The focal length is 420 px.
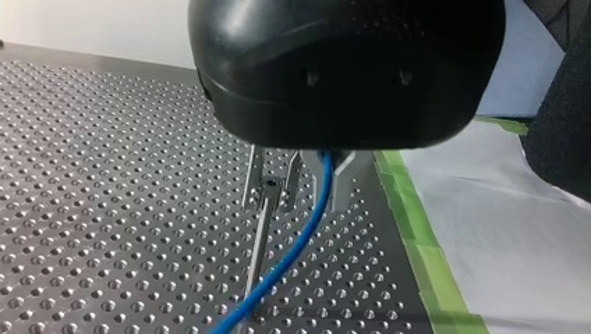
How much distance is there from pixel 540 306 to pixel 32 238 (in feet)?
1.473

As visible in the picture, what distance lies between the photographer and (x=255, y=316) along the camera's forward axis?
0.323m

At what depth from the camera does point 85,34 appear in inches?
35.20

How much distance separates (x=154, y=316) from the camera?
0.307 meters

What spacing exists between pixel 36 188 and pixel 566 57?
72.3cm

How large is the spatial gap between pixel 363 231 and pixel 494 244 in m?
0.152

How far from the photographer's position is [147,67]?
647 mm

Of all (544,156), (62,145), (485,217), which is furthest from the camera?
(544,156)

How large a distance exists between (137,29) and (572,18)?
96.3cm

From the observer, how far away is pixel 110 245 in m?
0.351

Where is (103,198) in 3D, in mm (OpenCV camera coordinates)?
(-183, 17, 396)

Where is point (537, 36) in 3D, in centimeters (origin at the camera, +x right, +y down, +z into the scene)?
(53.5, -32.4, 95.8)

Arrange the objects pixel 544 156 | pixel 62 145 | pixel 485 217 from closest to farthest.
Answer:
1. pixel 62 145
2. pixel 485 217
3. pixel 544 156

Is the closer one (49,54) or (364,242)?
(364,242)

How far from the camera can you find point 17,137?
44.4cm

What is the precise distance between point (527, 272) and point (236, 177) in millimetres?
321

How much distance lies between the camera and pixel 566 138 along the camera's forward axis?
0.643m

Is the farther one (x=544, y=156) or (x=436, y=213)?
(x=544, y=156)

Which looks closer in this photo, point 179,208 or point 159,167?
point 179,208

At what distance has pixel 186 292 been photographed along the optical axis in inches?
12.91

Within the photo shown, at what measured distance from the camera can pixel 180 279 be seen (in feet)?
1.121

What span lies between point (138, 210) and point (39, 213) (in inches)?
3.11

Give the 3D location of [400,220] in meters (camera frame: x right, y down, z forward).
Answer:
(0.109, 0.044, 0.460)
